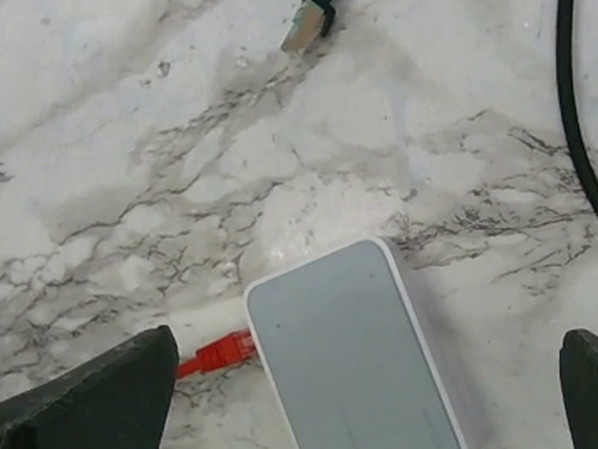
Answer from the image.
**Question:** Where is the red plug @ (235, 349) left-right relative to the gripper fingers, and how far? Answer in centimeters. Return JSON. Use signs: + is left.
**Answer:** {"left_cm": 6.2}

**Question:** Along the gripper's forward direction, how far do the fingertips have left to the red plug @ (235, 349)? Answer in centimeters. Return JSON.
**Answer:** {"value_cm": 7.6}

